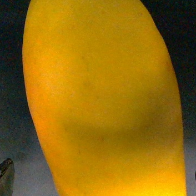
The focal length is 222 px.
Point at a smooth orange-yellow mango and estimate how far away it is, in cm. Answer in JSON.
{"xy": [103, 121], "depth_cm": 6.7}
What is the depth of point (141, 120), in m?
0.068
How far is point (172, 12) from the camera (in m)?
0.126
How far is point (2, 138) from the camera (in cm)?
12.0
